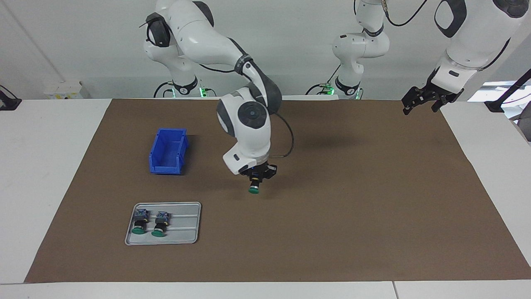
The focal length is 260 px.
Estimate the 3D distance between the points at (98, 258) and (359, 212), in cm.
88.3
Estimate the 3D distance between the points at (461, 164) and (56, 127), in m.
1.733
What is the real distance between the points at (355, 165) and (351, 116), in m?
0.269
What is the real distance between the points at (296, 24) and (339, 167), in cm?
101.9
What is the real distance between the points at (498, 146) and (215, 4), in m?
1.585
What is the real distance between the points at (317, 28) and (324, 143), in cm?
90.4
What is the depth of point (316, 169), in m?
1.021
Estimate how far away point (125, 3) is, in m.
1.440
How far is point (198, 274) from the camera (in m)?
0.790
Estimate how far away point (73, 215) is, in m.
0.889
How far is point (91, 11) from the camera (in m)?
1.469
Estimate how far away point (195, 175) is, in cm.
99.3
